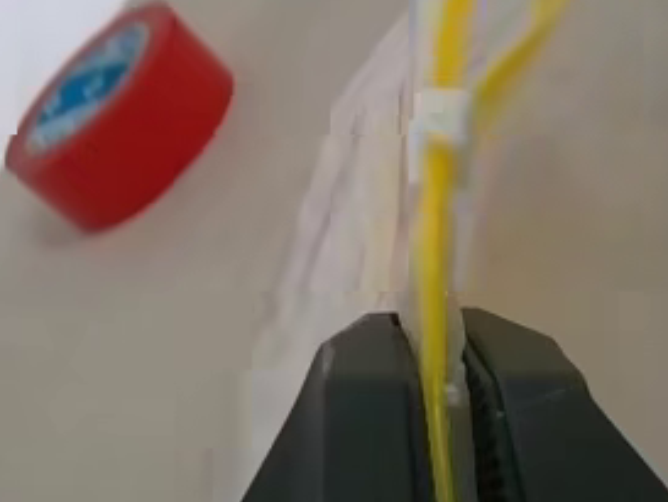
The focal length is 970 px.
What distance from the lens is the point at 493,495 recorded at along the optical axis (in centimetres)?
7.1

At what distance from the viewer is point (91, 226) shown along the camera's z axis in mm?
441

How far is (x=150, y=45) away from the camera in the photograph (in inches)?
16.87

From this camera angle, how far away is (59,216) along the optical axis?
48.8 cm

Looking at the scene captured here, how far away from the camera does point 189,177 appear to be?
16.56 inches

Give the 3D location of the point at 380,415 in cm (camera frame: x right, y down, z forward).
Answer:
(0.4, 1.3, 7.3)

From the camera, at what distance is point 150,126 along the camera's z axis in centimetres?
41.8

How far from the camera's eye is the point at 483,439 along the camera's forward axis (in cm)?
7.6

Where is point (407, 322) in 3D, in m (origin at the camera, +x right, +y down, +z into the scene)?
(0.007, 0.007, 0.089)

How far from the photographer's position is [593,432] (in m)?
0.072

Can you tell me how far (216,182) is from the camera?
0.399 m
